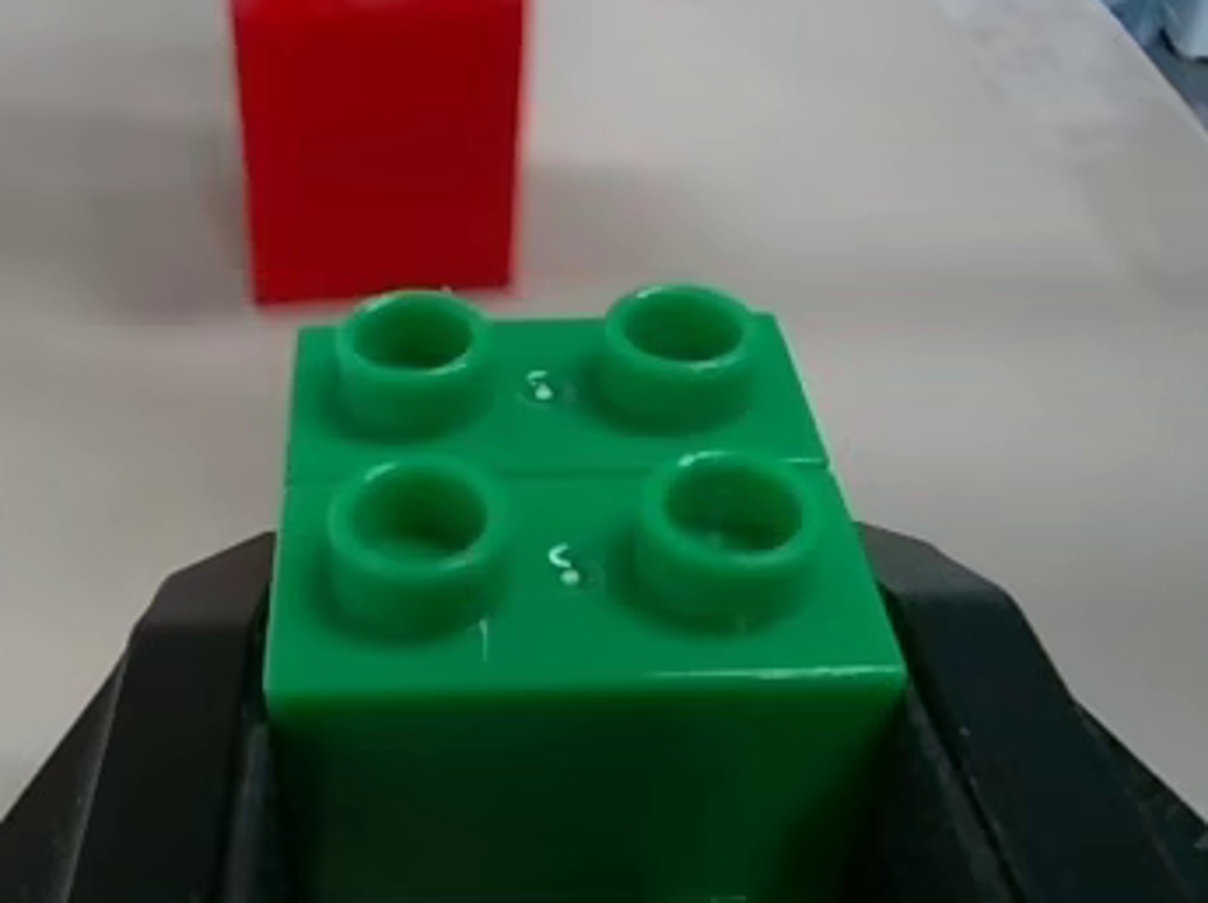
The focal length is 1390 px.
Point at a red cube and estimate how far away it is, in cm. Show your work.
Location: (376, 1)
Edges: (241, 86), (521, 67)
Size in the image = sqrt((521 - 241)^2 + (86 - 67)^2) = 281 px
True size: about 3.0 cm
Distance from the camera = focal length * true size / size in the image = 1390 * 3.0 / 281 = 14.8 cm
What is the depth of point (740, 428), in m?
0.084
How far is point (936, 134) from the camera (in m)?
0.195
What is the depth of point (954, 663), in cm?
7.2
